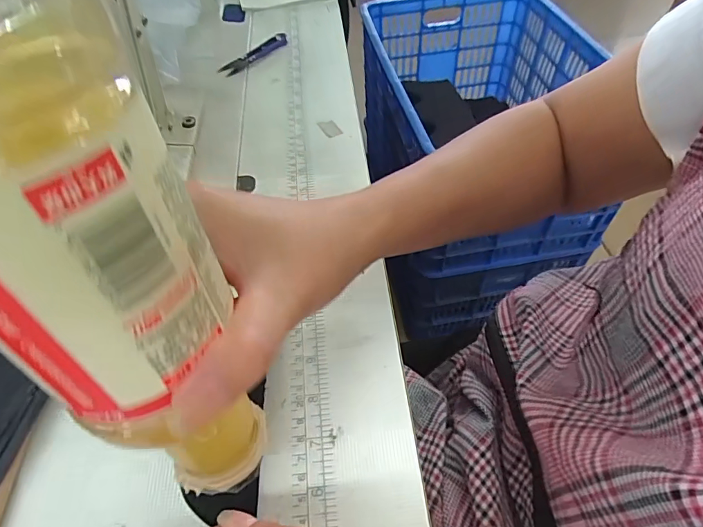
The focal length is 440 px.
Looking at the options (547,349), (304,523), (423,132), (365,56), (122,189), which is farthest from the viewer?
(365,56)

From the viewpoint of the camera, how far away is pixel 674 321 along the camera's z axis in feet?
0.670

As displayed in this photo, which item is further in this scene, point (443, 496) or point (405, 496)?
point (443, 496)

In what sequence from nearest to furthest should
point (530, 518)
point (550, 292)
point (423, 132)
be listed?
point (530, 518) < point (550, 292) < point (423, 132)

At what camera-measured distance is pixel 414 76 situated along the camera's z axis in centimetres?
115.0

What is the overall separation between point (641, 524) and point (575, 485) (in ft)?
0.122

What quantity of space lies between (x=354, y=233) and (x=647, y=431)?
6.69 inches

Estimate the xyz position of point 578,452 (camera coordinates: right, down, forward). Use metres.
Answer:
(0.110, 0.092, 0.213)

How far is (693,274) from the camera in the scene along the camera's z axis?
0.630 feet

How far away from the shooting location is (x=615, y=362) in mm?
247

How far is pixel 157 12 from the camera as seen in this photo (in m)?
0.371

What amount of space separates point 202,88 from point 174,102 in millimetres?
43

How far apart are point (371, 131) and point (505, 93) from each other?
0.443m

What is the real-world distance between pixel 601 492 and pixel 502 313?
0.175 m

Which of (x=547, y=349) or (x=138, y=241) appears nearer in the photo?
(x=138, y=241)

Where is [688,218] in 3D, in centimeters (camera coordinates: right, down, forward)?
(15.8, -2.1, 20.5)

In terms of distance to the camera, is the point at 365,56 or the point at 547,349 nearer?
the point at 547,349

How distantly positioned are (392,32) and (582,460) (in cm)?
107.0

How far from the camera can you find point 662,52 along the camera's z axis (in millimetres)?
235

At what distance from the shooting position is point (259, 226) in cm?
17.3

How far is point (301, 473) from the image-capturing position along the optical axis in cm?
23.6

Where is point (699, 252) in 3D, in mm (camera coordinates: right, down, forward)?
(153, -5, 192)

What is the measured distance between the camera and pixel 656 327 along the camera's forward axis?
214 mm
